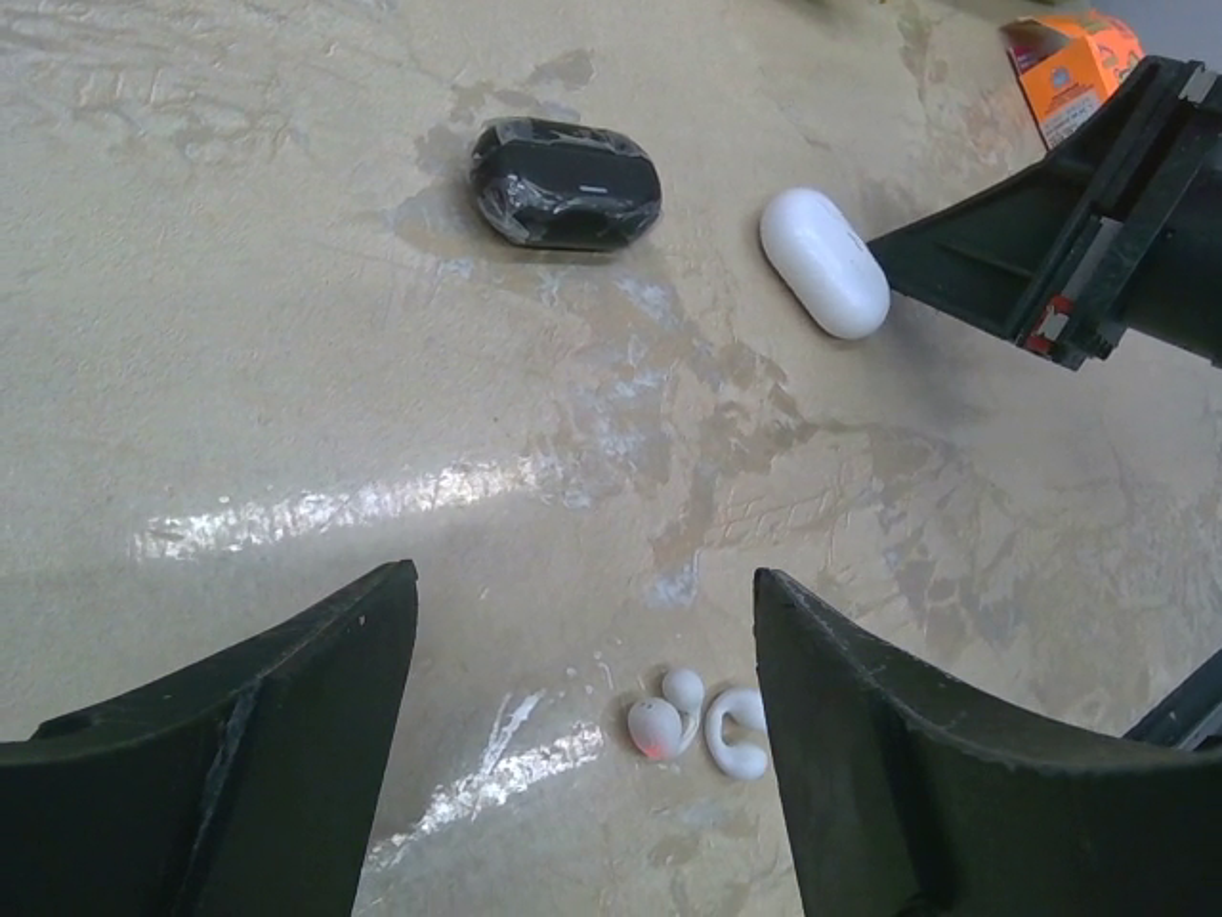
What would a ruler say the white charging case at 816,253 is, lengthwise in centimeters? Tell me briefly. Probably 6.8cm.
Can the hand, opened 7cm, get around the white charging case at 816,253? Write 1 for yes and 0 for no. 1
